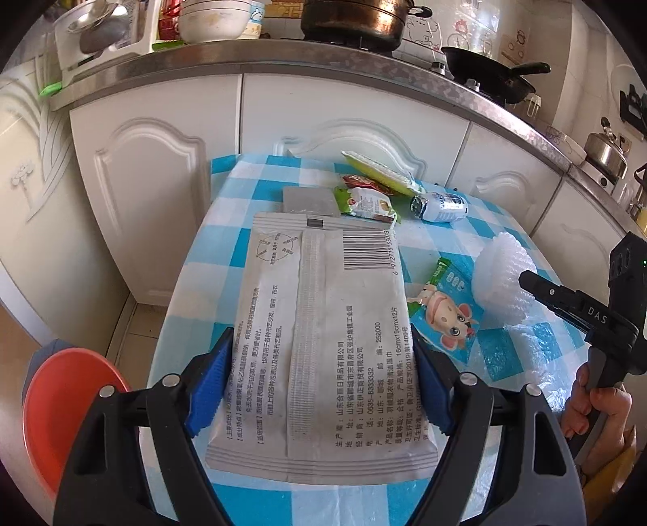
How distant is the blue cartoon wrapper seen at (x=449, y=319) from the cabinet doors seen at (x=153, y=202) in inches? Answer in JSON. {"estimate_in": 21.4}
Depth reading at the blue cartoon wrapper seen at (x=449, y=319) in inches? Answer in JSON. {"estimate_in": 7.1}
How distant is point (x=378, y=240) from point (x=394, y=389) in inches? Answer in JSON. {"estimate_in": 3.1}
